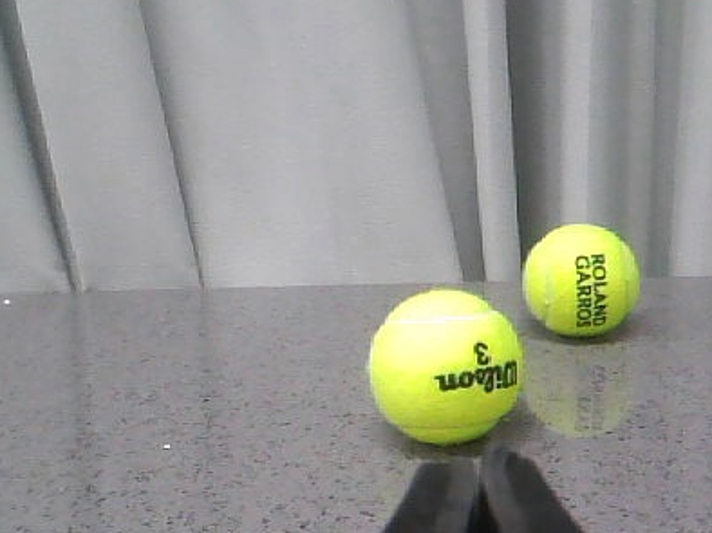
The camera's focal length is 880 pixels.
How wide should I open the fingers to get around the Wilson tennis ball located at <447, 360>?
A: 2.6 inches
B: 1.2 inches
A: 2.6 inches
